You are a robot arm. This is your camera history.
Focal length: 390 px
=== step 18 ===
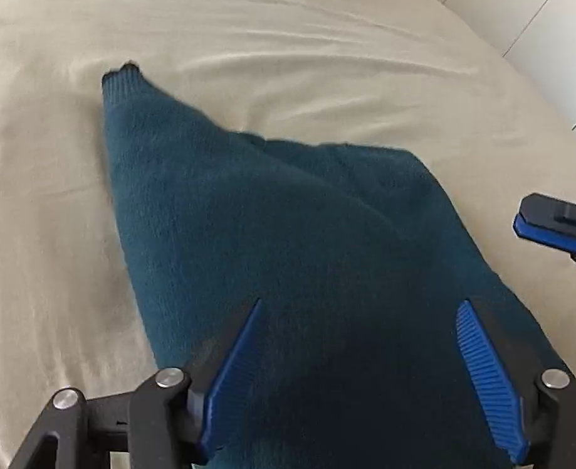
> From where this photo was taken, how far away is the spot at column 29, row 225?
Looking through the camera, the spot at column 29, row 225 is about 7.5 inches away.
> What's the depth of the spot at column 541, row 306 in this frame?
The camera is separated from the spot at column 541, row 306 by 12.0 inches.
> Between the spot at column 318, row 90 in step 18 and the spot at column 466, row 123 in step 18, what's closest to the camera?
Of the spot at column 318, row 90 in step 18 and the spot at column 466, row 123 in step 18, the shallower in depth is the spot at column 318, row 90 in step 18.
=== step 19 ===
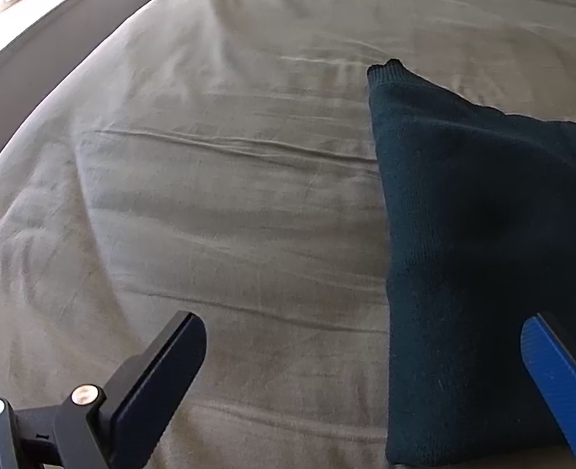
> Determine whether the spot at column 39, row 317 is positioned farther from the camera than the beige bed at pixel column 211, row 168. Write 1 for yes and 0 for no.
0
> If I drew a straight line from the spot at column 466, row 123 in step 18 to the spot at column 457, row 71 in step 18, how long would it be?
The vector from the spot at column 466, row 123 in step 18 to the spot at column 457, row 71 in step 18 has a length of 8.5 inches.
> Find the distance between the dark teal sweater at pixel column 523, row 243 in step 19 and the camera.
The distance between the camera and the dark teal sweater at pixel column 523, row 243 in step 19 comes out to 7.7 inches.
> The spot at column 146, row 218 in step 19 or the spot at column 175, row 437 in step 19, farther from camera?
Depth comparison of the spot at column 146, row 218 in step 19 and the spot at column 175, row 437 in step 19: the farther is the spot at column 146, row 218 in step 19.
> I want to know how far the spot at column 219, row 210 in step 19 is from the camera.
Seen from the camera, the spot at column 219, row 210 in step 19 lies at a depth of 11.0 inches.
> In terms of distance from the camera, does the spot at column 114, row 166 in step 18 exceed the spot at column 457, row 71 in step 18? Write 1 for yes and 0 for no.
0
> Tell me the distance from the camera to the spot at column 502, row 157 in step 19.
The spot at column 502, row 157 in step 19 lies at roughly 9.0 inches from the camera.
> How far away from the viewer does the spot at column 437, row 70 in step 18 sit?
The photo places the spot at column 437, row 70 in step 18 at a depth of 22.6 inches.
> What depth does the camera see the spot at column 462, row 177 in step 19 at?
The spot at column 462, row 177 in step 19 sits 8.7 inches from the camera.
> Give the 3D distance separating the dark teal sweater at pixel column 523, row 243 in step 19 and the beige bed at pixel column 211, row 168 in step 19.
The distance separating the dark teal sweater at pixel column 523, row 243 in step 19 and the beige bed at pixel column 211, row 168 in step 19 is roughly 9.3 inches.
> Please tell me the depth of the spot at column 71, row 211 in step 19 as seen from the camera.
Relative to the camera, the spot at column 71, row 211 in step 19 sits at a depth of 11.7 inches.
